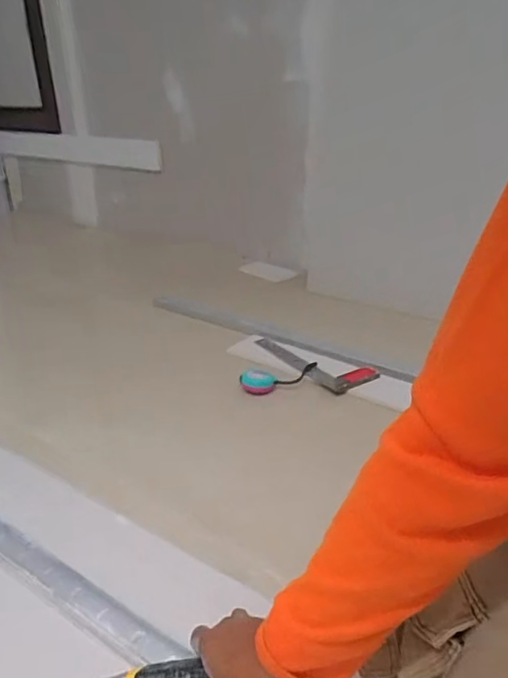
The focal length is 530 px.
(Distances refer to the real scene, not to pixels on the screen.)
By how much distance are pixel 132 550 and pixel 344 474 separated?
357mm

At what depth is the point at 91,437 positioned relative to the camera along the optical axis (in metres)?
0.956

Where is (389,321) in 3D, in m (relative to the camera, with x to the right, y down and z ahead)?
(0.379, -0.042, 1.475)

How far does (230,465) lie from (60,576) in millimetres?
323

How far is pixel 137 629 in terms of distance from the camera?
1.828ft

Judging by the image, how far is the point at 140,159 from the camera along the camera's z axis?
90.41 inches

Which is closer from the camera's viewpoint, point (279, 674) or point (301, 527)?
point (279, 674)

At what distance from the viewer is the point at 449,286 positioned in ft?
5.712

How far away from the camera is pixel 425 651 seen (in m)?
0.413

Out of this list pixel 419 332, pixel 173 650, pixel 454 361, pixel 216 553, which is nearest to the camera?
pixel 454 361

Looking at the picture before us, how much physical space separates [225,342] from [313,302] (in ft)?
1.356

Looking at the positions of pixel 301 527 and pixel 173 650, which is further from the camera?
pixel 301 527

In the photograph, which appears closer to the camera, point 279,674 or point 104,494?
point 279,674

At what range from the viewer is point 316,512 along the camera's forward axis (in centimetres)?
77.4

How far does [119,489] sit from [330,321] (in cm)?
85.8

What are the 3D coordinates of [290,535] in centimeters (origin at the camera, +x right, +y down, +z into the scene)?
(5.2, 28.2, 72.5)

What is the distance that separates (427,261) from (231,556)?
1.354 metres

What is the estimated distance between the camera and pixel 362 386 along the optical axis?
107.7cm

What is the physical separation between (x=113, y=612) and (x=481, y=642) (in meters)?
0.391

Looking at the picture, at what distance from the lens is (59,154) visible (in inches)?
102.36

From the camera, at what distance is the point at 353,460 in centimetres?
88.2

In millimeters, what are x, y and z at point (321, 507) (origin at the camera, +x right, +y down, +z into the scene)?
(104, 260, 783)

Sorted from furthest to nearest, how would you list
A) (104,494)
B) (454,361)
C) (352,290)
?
1. (352,290)
2. (104,494)
3. (454,361)
